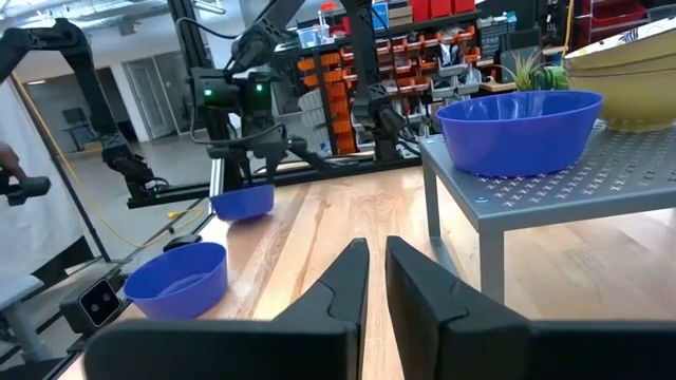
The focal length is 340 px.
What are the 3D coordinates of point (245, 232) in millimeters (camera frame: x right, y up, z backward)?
(-161, -71, -588)

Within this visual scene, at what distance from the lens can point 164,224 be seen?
273.6 cm

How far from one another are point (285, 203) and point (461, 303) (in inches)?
24.96

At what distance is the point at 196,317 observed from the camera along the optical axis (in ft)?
1.27

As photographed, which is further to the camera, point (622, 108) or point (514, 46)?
point (514, 46)

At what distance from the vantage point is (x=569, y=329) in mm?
35

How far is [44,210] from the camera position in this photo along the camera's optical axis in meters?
1.86

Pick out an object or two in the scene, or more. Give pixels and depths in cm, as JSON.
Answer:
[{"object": "stacked speckled bowls", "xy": [634, 90], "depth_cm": 26.8}]

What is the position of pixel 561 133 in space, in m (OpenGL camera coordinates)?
(0.149, 0.039, -0.226)

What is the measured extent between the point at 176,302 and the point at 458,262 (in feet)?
1.04

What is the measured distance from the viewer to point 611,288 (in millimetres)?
310

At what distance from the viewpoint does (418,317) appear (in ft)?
0.24

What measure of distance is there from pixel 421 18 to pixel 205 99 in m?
1.93

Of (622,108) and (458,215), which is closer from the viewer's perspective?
(622,108)

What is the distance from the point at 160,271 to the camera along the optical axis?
1.433 feet

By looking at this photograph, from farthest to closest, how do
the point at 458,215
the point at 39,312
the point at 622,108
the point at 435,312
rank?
the point at 39,312, the point at 458,215, the point at 622,108, the point at 435,312

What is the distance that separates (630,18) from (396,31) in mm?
2748

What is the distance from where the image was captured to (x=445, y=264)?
39.0 cm
